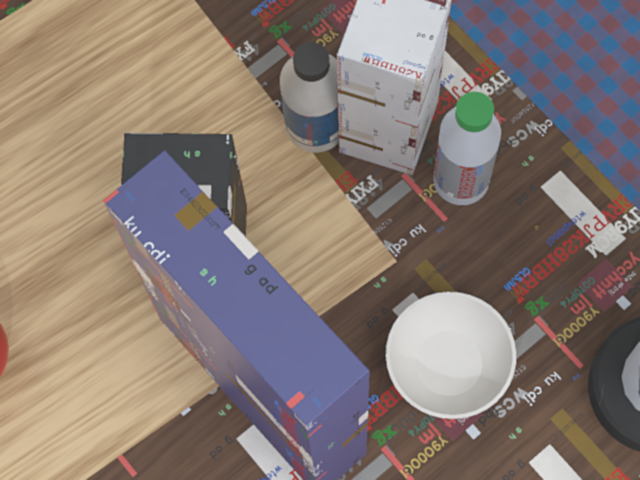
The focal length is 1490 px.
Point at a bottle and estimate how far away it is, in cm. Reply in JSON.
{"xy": [467, 149], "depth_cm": 120.6}
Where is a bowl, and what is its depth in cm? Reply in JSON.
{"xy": [451, 355], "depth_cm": 127.3}
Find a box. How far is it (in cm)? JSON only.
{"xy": [390, 79], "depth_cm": 115.2}
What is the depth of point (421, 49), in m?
1.14
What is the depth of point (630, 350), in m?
1.24
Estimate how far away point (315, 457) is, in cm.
106.9
